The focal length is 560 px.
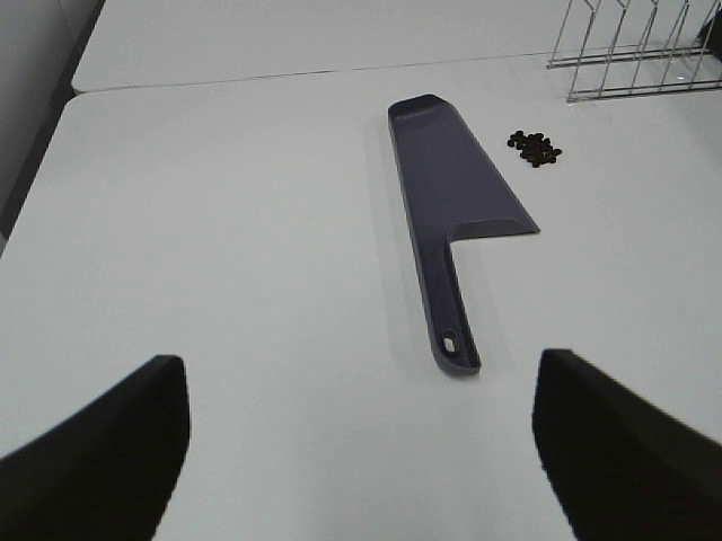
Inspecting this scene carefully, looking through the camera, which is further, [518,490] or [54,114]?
[54,114]

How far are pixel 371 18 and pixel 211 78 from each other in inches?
9.81

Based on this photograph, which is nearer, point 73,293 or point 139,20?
point 73,293

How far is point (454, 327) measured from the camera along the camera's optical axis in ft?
1.405

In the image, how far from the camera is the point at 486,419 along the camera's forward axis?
37.8cm

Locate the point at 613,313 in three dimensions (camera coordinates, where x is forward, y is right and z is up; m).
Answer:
(0.438, 0.198, -0.053)

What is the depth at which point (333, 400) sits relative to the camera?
0.394 meters

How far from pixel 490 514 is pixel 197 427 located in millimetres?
199

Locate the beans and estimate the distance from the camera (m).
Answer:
(536,149), 0.587 m

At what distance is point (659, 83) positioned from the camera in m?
0.662

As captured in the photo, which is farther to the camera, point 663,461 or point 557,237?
point 557,237

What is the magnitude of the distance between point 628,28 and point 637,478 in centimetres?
80.5

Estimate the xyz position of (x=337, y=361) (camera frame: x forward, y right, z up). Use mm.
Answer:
(416, -16, -86)

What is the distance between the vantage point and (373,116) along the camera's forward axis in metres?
0.635

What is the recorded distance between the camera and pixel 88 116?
0.655m

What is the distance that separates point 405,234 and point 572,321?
0.159 metres

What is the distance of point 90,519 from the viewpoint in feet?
0.261

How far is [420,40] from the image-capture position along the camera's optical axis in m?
0.752
